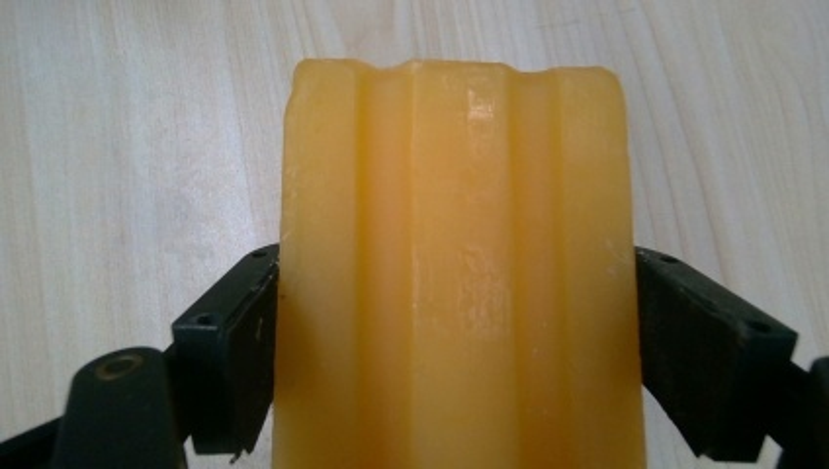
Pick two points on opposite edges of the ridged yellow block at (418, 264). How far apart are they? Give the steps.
Actual size ≈ 6.3 cm
Edges: (282, 264), (632, 264)
Size in the image = 632 - 282 = 350 px
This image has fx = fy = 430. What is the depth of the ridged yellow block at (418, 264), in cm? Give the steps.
Distance = focal length * actual size / size in the image = 430 * 6.3 / 350 = 7.7 cm
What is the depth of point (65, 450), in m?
0.046
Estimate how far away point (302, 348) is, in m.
0.076
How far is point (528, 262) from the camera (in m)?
0.075
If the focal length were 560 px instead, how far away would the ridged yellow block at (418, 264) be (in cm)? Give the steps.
Distance = focal length * actual size / size in the image = 560 * 6.3 / 350 = 10.1 cm
